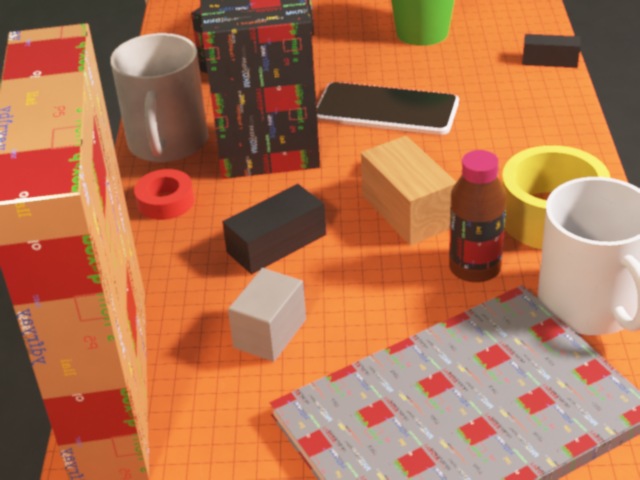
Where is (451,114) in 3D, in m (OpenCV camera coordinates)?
(0.138, -0.132, 1.175)

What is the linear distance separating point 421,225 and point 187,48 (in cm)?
31.7

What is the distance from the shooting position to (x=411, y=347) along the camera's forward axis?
910mm

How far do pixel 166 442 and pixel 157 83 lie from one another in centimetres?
38.4

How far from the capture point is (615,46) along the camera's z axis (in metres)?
2.767

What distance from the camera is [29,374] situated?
2.018 meters

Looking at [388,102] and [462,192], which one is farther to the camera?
[388,102]

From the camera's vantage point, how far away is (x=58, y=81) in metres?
0.762

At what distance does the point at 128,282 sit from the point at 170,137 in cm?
29.4

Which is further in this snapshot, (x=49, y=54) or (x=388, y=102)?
(x=388, y=102)

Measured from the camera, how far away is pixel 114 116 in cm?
264.6

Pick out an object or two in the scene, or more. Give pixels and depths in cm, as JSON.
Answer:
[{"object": "mug", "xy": [160, 101], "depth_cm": 110.5}]

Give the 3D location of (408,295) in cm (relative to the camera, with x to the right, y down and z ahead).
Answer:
(7.7, 4.9, 97.9)

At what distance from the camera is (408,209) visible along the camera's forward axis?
39.60 inches

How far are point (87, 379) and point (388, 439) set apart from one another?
0.229m

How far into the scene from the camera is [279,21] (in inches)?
40.33

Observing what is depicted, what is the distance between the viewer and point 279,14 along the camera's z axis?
1.034 meters

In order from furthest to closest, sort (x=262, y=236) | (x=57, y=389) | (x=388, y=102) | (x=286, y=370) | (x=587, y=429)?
(x=388, y=102)
(x=262, y=236)
(x=286, y=370)
(x=587, y=429)
(x=57, y=389)
